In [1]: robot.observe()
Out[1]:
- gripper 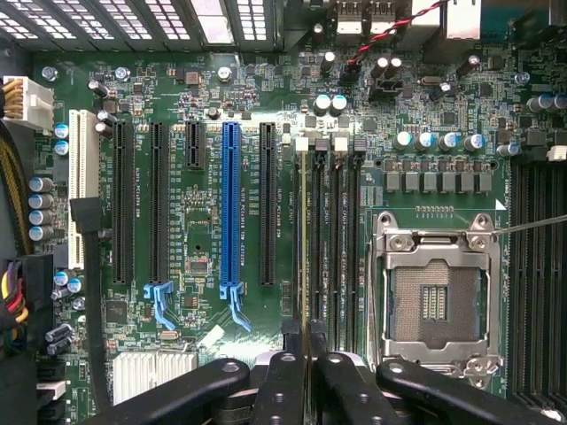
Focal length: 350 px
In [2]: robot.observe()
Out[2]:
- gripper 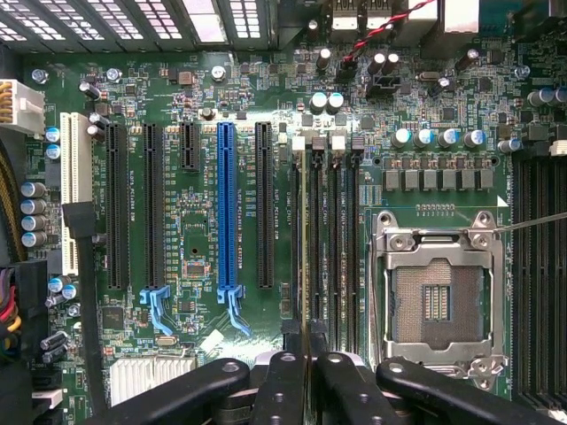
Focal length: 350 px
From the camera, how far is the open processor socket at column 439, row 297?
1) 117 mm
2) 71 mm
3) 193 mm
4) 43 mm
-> 3
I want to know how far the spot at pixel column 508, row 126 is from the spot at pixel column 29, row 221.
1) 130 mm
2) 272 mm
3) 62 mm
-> 2
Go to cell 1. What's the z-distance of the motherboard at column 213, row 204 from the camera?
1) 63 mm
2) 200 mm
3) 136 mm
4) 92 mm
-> 2
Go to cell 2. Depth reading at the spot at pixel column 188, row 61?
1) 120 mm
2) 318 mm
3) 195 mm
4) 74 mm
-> 3
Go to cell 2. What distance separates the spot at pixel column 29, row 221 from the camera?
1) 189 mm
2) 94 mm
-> 1
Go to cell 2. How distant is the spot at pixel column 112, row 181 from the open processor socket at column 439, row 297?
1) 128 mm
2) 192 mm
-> 2
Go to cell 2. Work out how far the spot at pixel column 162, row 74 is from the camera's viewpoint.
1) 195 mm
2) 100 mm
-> 1
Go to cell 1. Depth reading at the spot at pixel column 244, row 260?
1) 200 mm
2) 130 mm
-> 1
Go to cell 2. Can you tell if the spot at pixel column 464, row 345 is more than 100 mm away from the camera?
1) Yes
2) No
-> 1
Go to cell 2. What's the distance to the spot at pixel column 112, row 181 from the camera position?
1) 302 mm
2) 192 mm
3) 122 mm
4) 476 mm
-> 2
